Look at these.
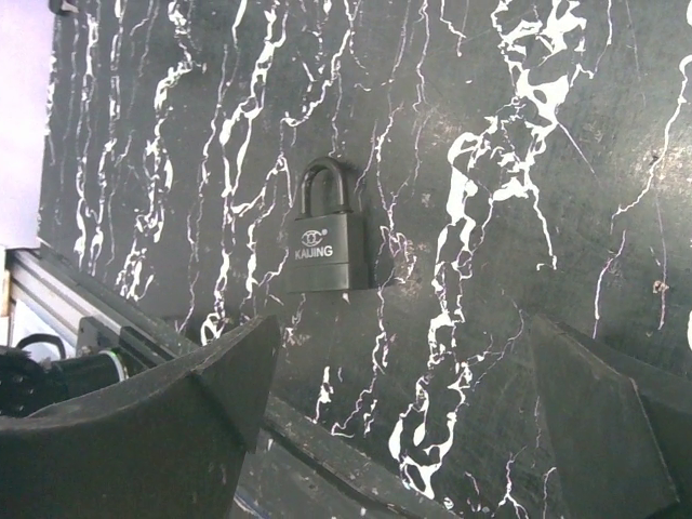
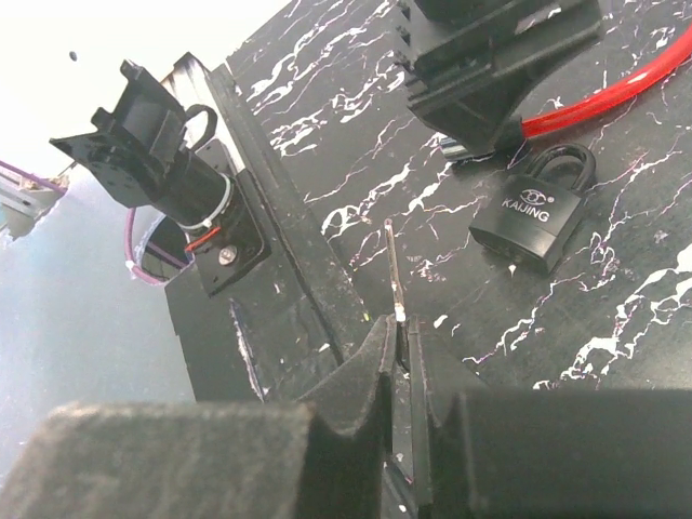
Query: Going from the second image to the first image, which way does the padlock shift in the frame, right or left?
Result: Left.
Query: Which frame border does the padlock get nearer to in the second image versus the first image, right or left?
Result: Right.
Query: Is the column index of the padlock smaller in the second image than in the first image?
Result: No.
